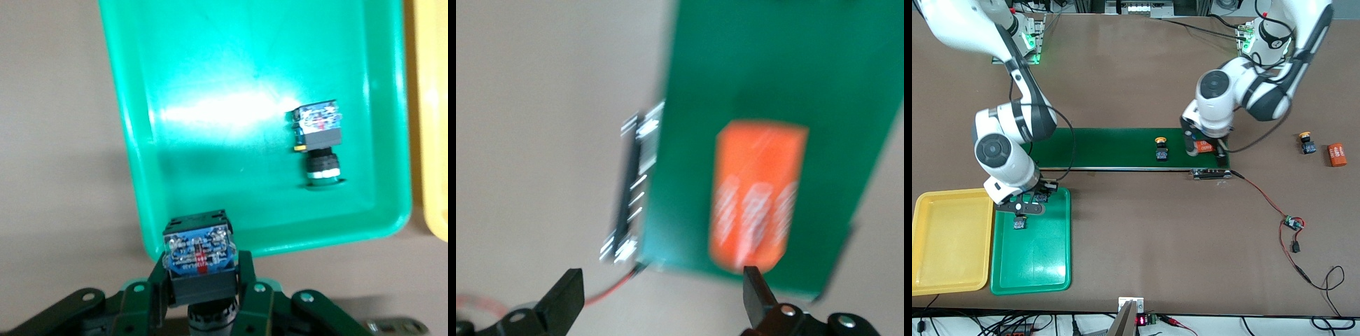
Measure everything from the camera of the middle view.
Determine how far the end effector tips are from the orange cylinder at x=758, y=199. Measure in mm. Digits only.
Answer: 73
